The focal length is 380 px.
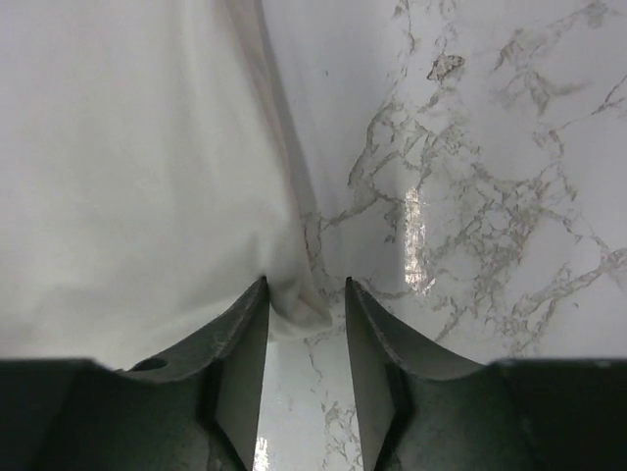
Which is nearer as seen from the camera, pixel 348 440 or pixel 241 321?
pixel 241 321

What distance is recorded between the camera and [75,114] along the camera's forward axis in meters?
0.146

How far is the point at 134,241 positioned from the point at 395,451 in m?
0.126

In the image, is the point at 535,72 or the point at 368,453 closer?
the point at 368,453

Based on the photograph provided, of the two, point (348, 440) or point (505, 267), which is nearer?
point (505, 267)

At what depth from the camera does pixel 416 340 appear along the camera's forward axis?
0.087m

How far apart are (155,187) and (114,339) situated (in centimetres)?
6.8

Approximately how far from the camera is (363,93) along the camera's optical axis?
13.9 cm

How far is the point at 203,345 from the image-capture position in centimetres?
8.5

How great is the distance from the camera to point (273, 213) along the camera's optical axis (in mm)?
143

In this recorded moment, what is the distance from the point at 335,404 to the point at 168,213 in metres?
0.105

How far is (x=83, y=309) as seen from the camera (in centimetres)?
16.0

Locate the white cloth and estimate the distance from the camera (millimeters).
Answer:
[127, 147], 146 millimeters

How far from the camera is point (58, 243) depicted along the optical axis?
15.6 cm

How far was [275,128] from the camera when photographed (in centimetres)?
14.1

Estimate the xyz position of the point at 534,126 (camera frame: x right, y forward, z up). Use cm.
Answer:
(7.9, 13.4, 3.9)

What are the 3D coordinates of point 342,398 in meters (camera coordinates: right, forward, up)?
(0.013, 0.162, -0.069)
